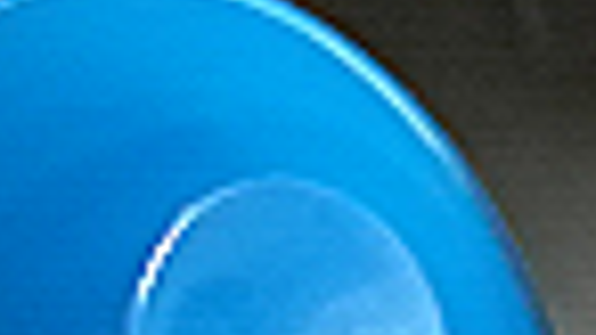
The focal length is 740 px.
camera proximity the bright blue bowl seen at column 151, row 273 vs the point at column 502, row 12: bright blue bowl seen at column 151, row 273
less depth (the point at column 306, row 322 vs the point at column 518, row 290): point at column 518, row 290
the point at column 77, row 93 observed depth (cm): 18
